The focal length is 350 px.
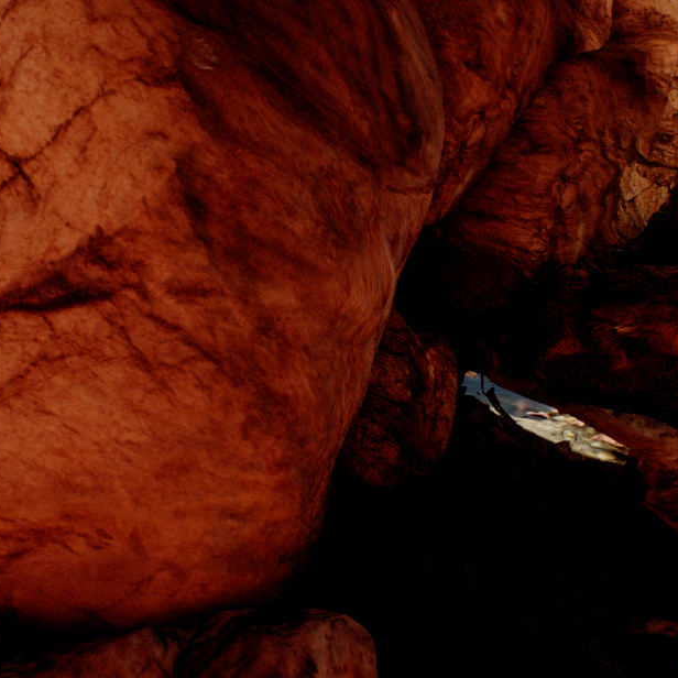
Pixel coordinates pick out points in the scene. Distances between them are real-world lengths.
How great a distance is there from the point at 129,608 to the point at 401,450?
390 inches

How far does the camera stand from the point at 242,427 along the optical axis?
22.1 ft

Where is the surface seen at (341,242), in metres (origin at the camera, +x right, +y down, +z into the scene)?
(0.06, -2.17, 7.88)

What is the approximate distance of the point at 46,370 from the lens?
19.1 feet

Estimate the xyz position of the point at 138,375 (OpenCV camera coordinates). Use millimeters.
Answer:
(-3569, 650, 6223)

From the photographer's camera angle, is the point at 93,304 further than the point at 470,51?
No

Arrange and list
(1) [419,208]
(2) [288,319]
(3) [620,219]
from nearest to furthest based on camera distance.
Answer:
(2) [288,319] → (1) [419,208] → (3) [620,219]

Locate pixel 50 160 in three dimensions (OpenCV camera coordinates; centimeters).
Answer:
(-509, -315, 611)

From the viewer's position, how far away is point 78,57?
608 cm

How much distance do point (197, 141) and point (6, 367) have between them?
5.02 m

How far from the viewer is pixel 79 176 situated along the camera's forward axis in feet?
20.0

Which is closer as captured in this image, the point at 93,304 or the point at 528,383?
the point at 93,304

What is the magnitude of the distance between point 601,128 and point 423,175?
35.5ft

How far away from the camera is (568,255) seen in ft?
54.6

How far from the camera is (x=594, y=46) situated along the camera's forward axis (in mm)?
15471

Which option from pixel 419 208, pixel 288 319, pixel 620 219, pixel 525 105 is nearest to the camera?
pixel 288 319

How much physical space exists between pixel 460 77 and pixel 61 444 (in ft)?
56.7

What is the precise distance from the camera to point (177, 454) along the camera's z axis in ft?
20.9

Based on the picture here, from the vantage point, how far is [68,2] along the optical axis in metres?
6.11

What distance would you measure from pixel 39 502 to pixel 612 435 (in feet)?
61.9

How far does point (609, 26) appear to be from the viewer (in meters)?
15.8

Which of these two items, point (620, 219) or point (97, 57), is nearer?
point (97, 57)

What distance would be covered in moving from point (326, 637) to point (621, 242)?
20566mm
